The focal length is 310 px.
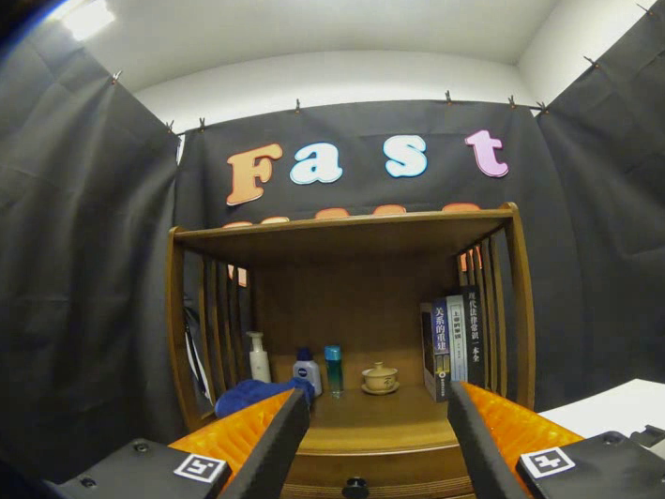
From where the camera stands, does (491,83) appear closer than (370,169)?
No

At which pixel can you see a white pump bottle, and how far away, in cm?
[259, 357], 69.7 cm

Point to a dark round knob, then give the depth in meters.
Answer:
[355,487], 0.318 meters

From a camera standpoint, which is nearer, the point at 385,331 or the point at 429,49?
the point at 385,331

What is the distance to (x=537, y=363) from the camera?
41.74 inches

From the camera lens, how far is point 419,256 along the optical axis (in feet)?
2.524

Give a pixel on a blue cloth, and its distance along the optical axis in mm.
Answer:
(252, 395), 522 mm

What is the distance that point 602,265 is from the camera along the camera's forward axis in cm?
101.3

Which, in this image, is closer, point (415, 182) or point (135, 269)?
point (135, 269)

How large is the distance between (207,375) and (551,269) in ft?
4.694

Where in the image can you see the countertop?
(379,418)

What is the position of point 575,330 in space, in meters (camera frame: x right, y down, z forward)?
(1.121, 0.427, 1.054)

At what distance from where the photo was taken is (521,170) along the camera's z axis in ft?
4.409

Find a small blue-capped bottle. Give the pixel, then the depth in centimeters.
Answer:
(308, 370), 68.3 centimeters

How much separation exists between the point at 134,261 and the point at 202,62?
2.155 m

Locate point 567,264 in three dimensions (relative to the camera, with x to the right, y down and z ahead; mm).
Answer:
(1116, 69, 1154)

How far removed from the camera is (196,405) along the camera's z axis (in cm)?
43.2

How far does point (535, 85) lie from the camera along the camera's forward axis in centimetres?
162.0

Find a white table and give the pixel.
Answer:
[638,414]

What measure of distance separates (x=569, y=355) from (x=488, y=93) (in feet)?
6.460

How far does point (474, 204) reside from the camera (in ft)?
4.352

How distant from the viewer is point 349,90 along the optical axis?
180.3 cm

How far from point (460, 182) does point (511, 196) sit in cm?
27.6
